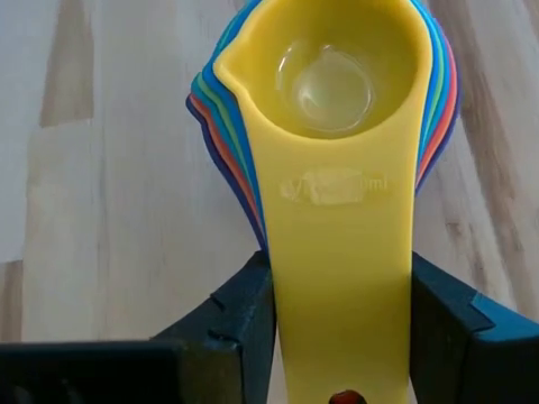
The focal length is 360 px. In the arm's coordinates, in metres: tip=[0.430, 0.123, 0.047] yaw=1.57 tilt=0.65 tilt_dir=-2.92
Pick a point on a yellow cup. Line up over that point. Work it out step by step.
Yellow cup: pixel (322, 66)
Spot straight below the gripper: (333, 265)
Gap right in the image ≈ -0.001 m
Gap up in the image ≈ 0.058 m
Image right, in the arm's axes = (cos(yaw), sin(yaw)) = (cos(1.57), sin(1.57)) = (0.001, 1.000)
Image up, in the arm's axes = (-sin(yaw), cos(yaw)) = (-1.000, 0.001)
Move = gap right × image right + gap up × image up = -0.001 × (0.001, 1.000) + 0.058 × (-1.000, 0.001) = (-0.058, -0.001) m
New position = tip + move = (0.430, 0.123) + (-0.058, -0.001) = (0.372, 0.122) m
Length of the move = √((-0.058)² + (-0.001)²) = 0.058 m
Already lined up (within 0.02 m)? 0.058 ≥ 0.02, so no
